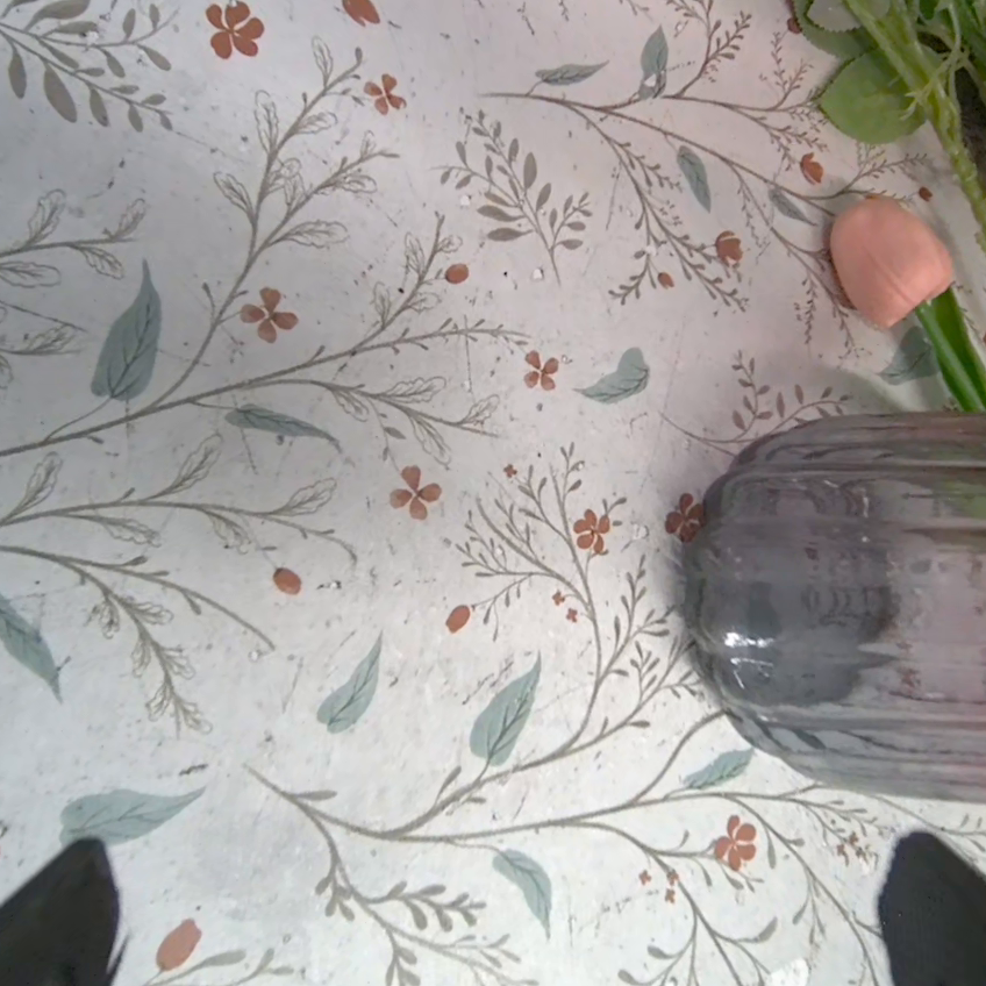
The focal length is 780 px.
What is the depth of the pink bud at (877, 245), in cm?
25.6
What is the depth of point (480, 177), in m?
0.25
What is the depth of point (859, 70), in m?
0.30
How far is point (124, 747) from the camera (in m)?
0.19
